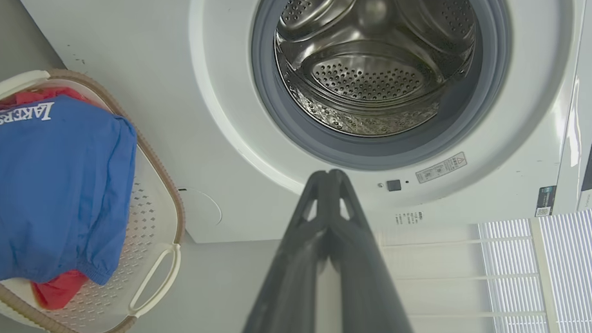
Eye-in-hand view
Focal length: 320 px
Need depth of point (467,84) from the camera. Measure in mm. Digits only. 417
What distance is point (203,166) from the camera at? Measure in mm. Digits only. 581
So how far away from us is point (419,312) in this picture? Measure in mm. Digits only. 1820
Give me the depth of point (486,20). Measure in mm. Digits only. 356
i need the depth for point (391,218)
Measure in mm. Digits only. 560
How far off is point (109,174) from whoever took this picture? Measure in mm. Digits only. 449
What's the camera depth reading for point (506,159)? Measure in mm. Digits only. 437
